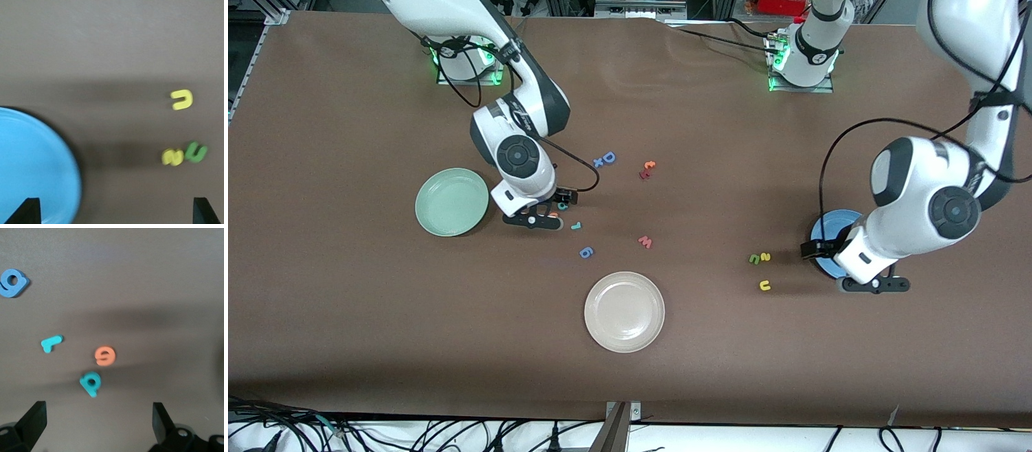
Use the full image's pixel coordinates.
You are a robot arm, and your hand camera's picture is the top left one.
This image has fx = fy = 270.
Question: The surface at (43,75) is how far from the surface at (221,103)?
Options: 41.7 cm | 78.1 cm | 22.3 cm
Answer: 22.3 cm

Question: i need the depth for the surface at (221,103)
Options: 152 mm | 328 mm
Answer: 328 mm

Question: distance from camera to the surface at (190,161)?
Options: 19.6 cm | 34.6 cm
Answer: 34.6 cm

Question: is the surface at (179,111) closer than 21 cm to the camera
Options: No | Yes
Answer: No

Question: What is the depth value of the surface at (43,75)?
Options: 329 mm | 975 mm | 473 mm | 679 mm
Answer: 329 mm

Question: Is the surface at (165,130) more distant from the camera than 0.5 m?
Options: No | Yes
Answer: No

